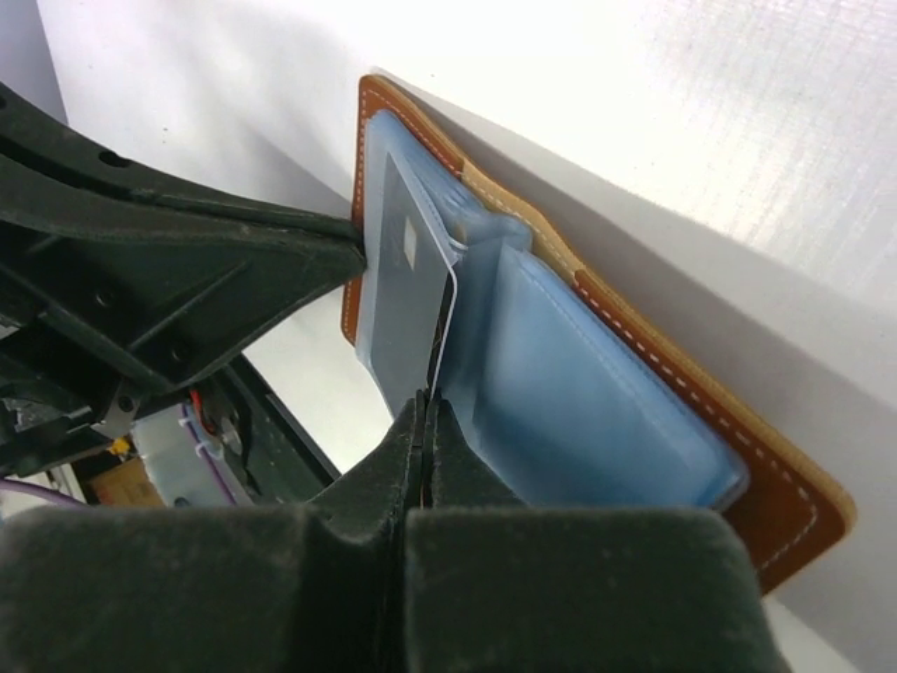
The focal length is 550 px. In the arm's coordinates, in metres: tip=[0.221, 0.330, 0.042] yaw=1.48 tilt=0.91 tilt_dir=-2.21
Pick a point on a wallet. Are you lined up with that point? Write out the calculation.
Wallet: at (586, 410)
Where the gripper would land if lowered vertically: (499, 378)
Offset right in the image ~ 0.047 m
Offset up in the image ~ 0.023 m, ignoring height (the point only appears below the landing spot because of the viewpoint)
Image right, in the arm's axes = (cos(yaw), sin(yaw)) = (cos(1.48), sin(1.48)) = (0.091, 0.996)
Image up, in the arm's axes = (-sin(yaw), cos(yaw)) = (-0.996, 0.091)
Move = offset right * image right + offset up * image up = 0.047 * (0.091, 0.996) + 0.023 * (-0.996, 0.091) = (-0.019, 0.049) m
Target = tip + move = (0.221, 0.330) + (-0.019, 0.049) = (0.202, 0.379) m
Length of the move = sqrt((-0.019)**2 + 0.049**2) = 0.053 m
Lined up (within 0.02 m)? 0.053 >= 0.02, so no
